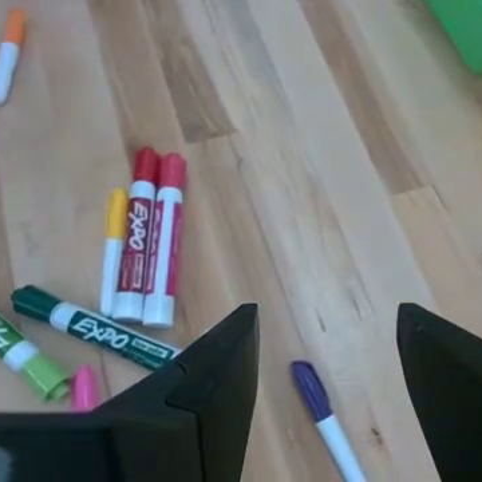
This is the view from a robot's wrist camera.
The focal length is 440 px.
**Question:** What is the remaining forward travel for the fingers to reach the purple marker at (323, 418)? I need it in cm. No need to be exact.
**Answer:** 11 cm

